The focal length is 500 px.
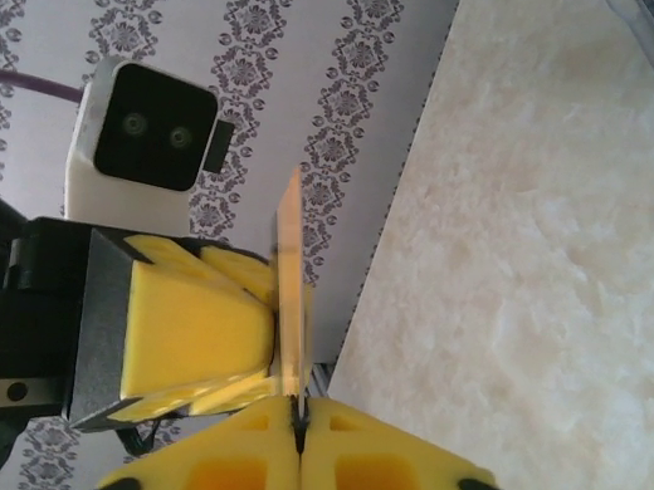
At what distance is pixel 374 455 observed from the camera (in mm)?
70

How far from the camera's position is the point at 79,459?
67.2 cm

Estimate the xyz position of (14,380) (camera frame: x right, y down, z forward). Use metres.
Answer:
(-0.101, 0.044, 0.153)

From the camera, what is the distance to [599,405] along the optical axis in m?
0.29

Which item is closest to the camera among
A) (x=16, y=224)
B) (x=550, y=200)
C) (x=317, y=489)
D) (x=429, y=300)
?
(x=317, y=489)

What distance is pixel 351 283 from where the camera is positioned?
697 mm

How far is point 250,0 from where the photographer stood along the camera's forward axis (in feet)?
1.79

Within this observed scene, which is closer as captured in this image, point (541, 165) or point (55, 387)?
point (55, 387)

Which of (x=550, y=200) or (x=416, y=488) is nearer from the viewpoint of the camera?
(x=416, y=488)

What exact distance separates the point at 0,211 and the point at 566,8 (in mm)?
407

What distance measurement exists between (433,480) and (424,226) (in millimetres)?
466

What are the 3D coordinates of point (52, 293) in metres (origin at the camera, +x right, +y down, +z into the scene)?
(-0.091, 0.016, 0.158)

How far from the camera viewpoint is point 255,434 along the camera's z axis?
0.08m

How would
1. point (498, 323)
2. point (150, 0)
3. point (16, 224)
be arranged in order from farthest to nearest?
point (150, 0) > point (498, 323) > point (16, 224)

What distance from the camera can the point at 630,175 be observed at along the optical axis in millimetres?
304

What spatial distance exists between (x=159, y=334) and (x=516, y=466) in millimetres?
306

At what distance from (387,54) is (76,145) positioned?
50.6 centimetres

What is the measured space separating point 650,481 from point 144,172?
286mm

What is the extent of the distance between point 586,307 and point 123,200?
27.8cm

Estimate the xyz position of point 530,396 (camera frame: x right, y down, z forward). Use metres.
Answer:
(0.138, 0.103, 0.343)

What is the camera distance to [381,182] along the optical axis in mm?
659

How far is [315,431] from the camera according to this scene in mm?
76

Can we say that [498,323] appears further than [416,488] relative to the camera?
Yes
